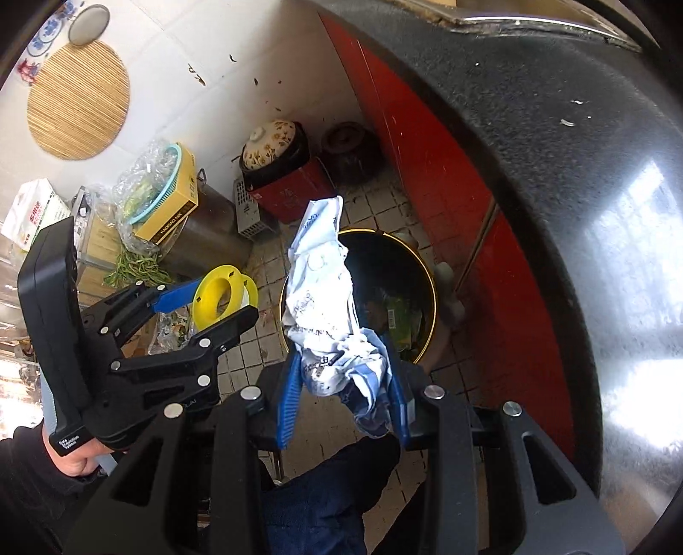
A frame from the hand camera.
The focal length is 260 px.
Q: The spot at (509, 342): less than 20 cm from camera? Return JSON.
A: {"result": false}
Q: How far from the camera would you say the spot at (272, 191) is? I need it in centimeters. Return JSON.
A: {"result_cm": 84.6}
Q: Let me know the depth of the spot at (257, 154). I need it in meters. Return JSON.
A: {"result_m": 0.759}
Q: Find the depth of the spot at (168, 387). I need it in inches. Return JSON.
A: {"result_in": 4.1}
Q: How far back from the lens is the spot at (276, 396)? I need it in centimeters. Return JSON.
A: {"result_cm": 7.7}
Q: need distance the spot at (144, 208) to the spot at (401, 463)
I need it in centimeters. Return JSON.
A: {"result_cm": 117.5}
